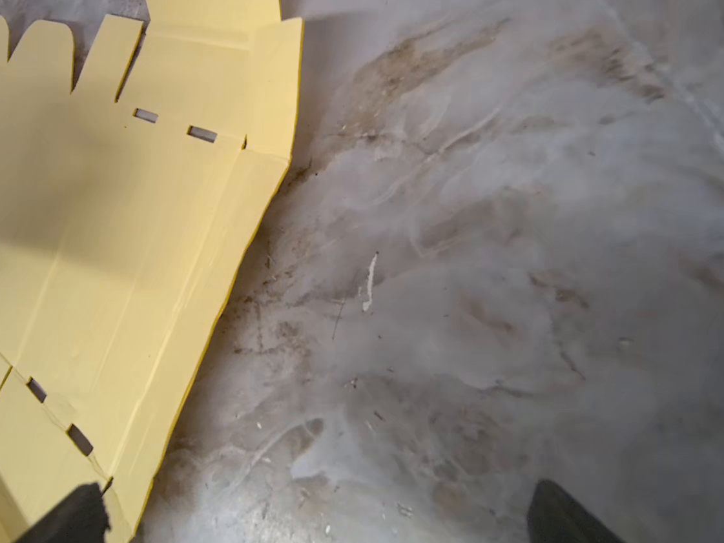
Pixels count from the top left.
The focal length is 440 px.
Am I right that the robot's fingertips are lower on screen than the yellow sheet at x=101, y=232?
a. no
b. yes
b

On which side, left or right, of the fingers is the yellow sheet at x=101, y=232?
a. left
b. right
a

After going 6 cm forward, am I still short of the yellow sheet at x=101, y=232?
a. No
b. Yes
b

